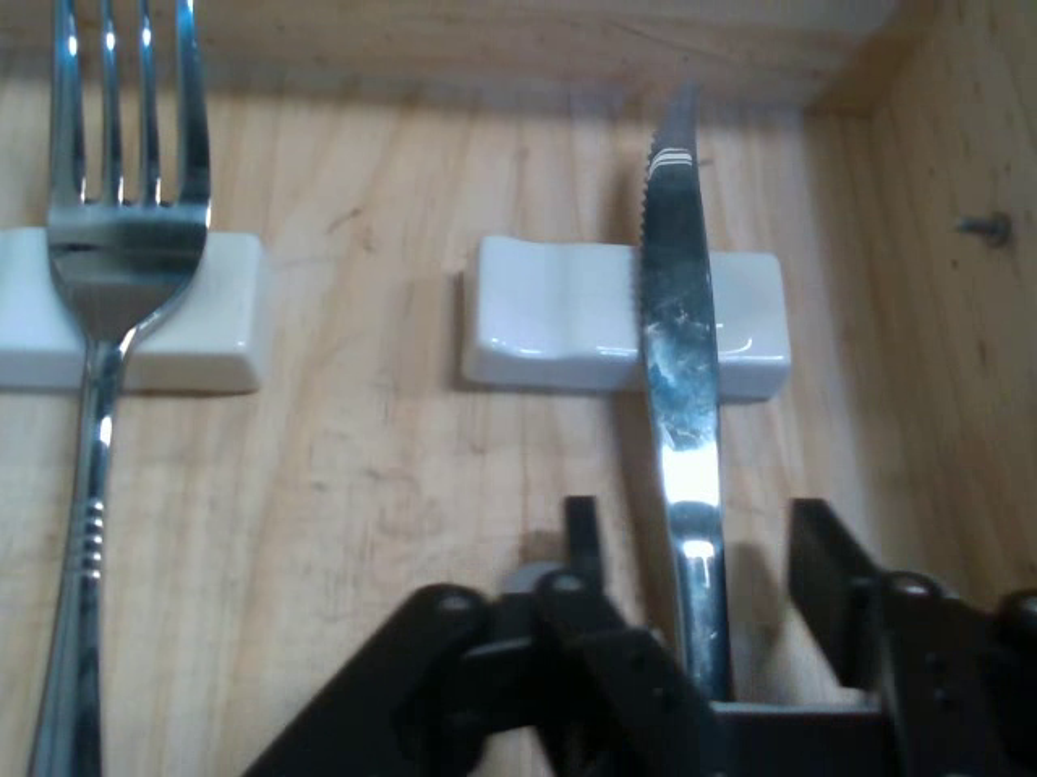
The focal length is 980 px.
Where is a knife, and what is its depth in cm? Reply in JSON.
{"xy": [681, 374], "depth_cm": 21.5}
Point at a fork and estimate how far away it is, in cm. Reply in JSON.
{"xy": [99, 324], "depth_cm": 20.1}
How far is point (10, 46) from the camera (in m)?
0.249
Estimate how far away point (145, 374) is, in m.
0.210
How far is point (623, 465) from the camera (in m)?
0.224
